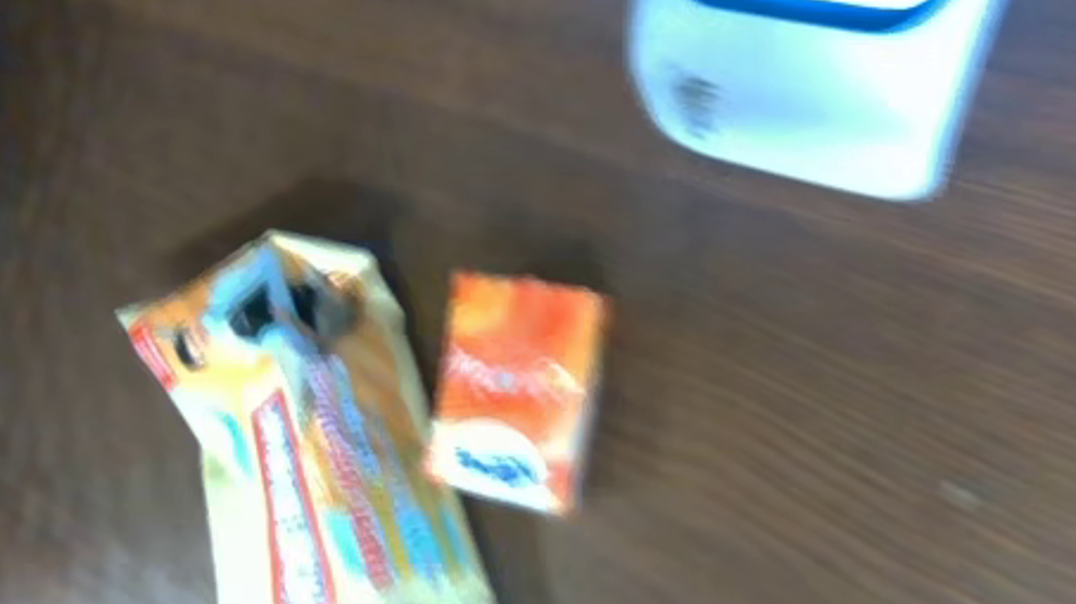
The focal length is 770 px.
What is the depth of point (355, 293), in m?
0.289
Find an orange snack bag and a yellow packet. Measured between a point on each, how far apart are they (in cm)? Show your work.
Orange snack bag: at (518, 379), depth ≈ 25.7 cm
Yellow packet: at (276, 350), depth ≈ 28.1 cm
Difference across the image ≈ 9.1 cm
Depth difference = 28.1 − 25.7 = 2.4 cm
Straight-line distance = √(difference across the image² + depth difference²) = √(9.1² + 2.4²) = 9.4 cm
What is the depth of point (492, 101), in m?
0.302
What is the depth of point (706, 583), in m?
0.260
